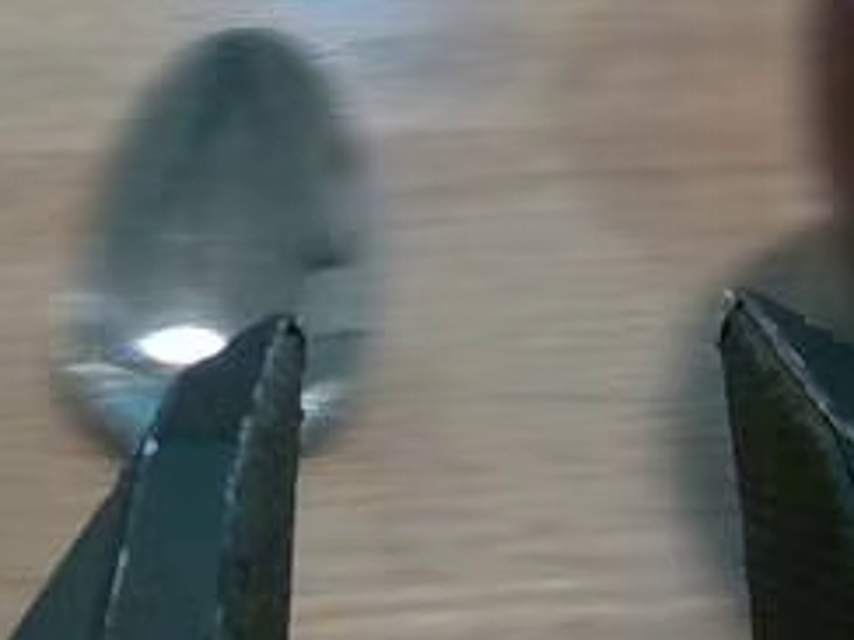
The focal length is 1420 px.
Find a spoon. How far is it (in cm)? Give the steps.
Position in the image: (218, 239)
Opposite edges: (78, 241), (369, 241)
Size in the image = 369 - 78 = 291 px
Physical size ≈ 3.8 cm
Distance from the camera = focal length × physical size / size in the image = 1420 × 3.8 / 291 = 18.5 cm
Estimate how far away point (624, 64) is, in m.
0.246
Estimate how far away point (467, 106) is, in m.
0.234
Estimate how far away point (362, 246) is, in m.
0.187
